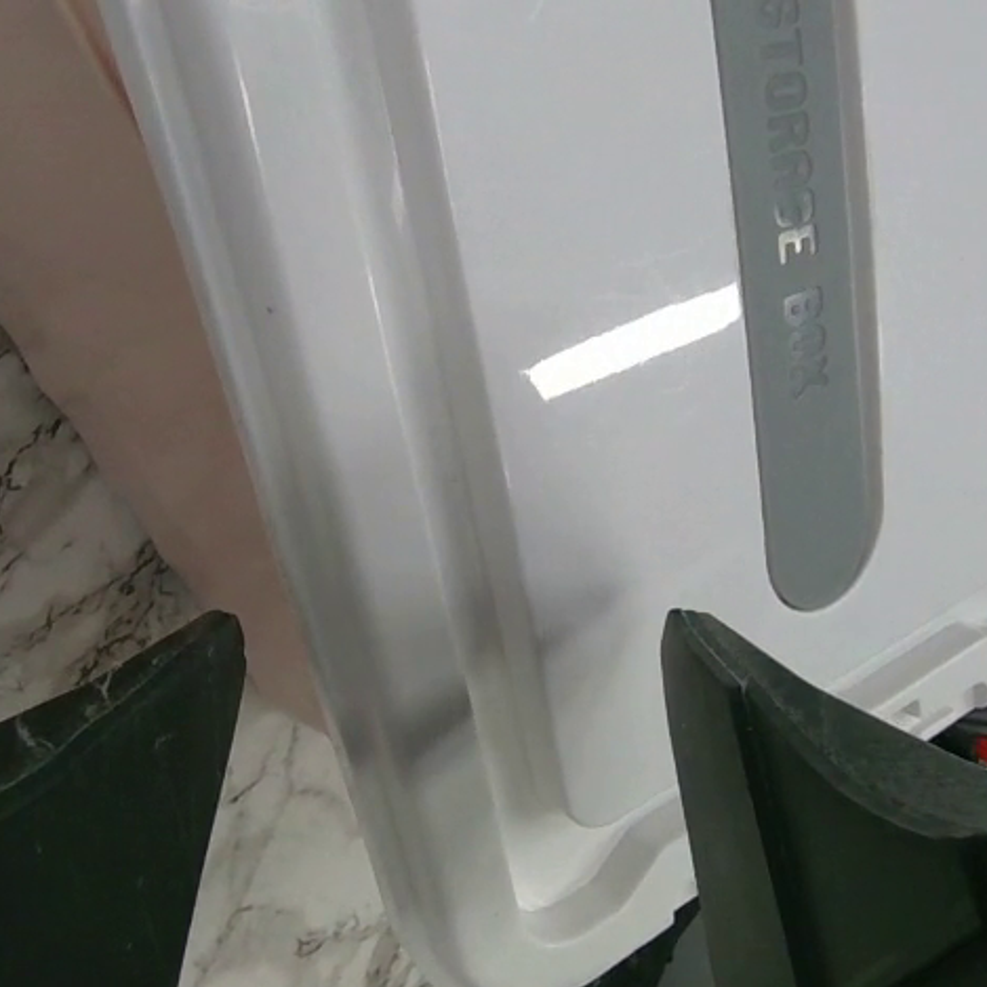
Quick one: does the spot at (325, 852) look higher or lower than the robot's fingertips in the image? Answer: lower
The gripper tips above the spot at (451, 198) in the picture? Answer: no
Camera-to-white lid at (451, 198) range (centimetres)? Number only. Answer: 12.4
